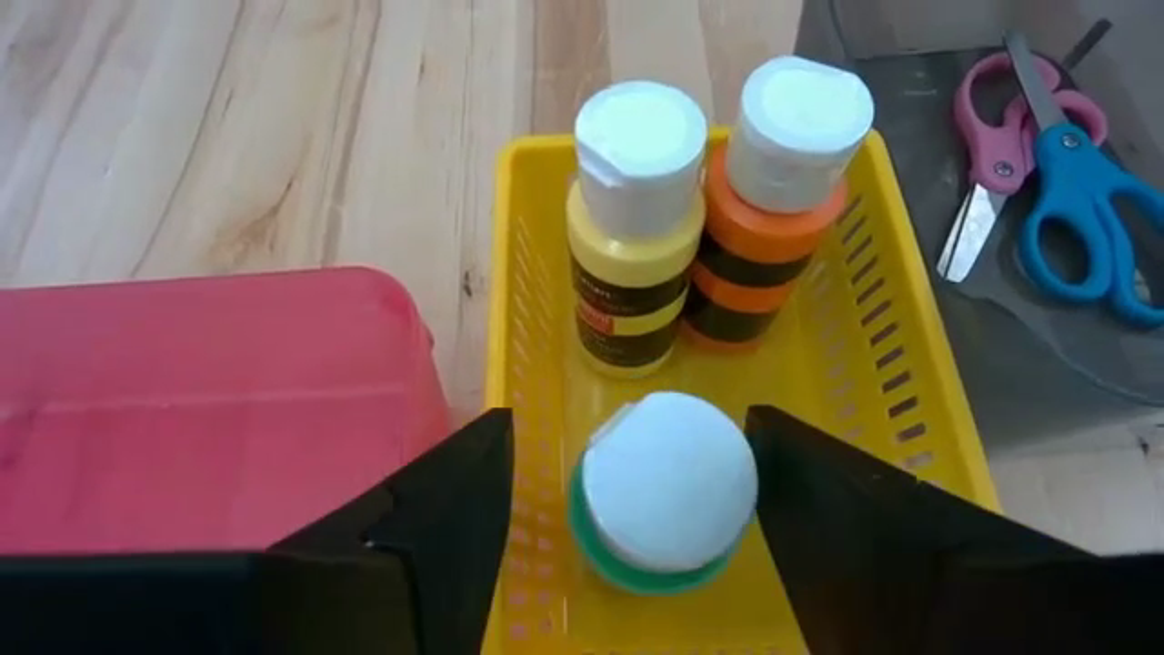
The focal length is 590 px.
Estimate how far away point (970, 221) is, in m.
0.212
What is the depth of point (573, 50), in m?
0.274
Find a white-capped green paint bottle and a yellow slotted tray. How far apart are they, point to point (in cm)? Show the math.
White-capped green paint bottle: at (666, 492), depth ≈ 8.9 cm
Yellow slotted tray: at (919, 392), depth ≈ 15.1 cm
Gap in the image plane ≈ 7.5 cm
Depth gap = 15.1 - 8.9 = 6.2 cm
Distance = √(gap in the image plane² + depth gap²) = √(7.5² + 6.2²) = 9.7 cm
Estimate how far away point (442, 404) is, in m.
0.186
